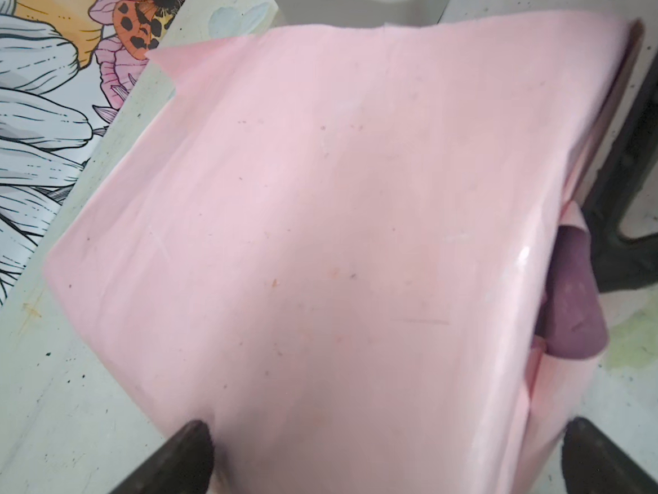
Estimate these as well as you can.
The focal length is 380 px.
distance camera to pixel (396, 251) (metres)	0.09
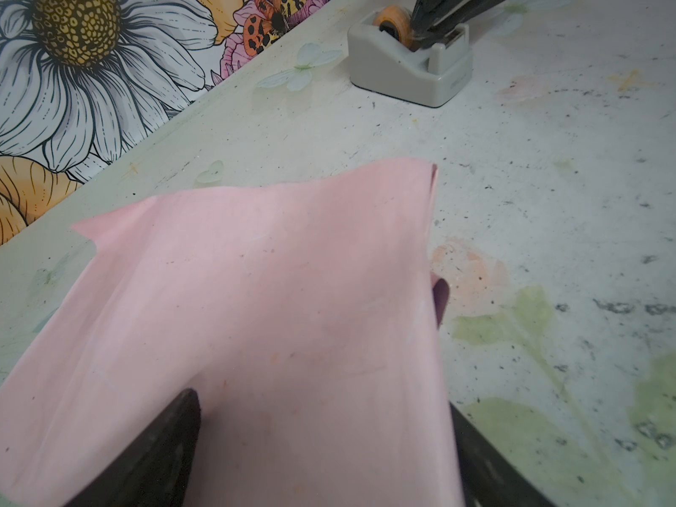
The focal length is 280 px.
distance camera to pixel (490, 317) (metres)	0.17
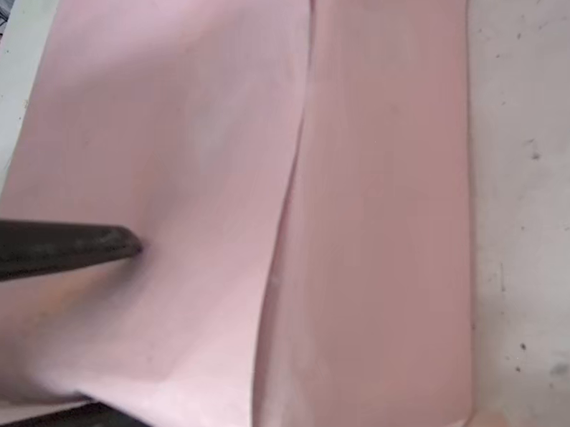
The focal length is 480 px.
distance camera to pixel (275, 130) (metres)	0.09
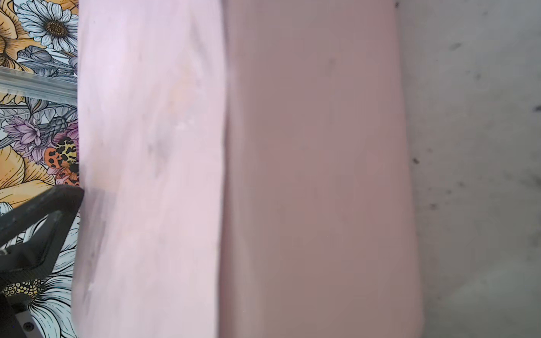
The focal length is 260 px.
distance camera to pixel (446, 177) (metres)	0.08
